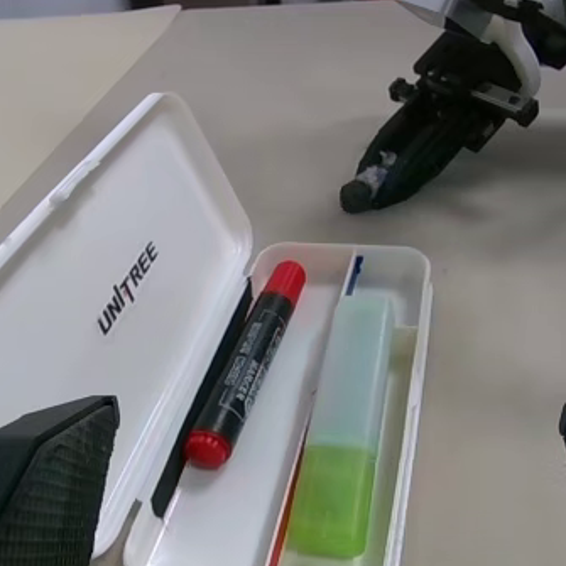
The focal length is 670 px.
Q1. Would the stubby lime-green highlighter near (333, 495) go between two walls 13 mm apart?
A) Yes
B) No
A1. B

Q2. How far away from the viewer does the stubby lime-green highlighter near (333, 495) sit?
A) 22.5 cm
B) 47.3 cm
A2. A

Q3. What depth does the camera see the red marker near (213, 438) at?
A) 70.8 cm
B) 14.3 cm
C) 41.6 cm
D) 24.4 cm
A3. D

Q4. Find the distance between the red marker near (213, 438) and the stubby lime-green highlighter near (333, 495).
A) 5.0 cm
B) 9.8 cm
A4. A

